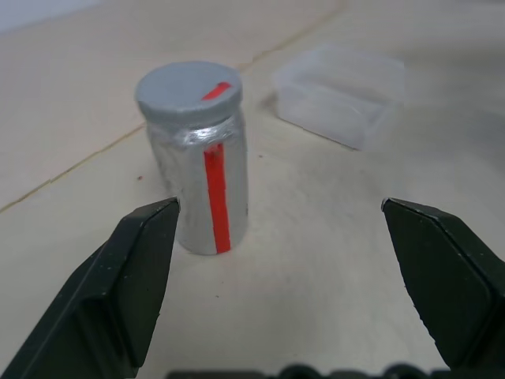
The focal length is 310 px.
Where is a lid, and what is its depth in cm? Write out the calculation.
Position in the image: (188, 88)
Edge pixels: (136, 92), (241, 92)
Span in pixels = 241 - 136 = 105 px
Actual span ~ 5.0 cm
Depth = focal length * actual span / span in pixels = 310 * 5.0 / 105 = 14.8 cm
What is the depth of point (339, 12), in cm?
53.0
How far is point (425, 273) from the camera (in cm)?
8.0
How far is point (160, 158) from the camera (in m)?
0.153
